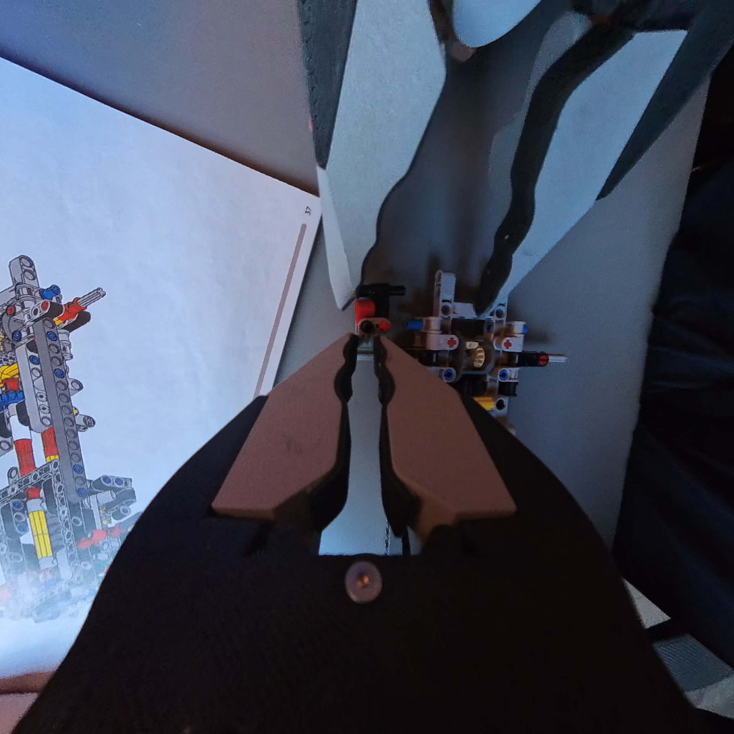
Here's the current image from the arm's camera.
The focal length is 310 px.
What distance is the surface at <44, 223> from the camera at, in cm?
12.0cm
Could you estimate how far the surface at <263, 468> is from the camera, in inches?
2.9in
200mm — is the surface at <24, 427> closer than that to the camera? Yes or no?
Yes
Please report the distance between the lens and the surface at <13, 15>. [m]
0.110m
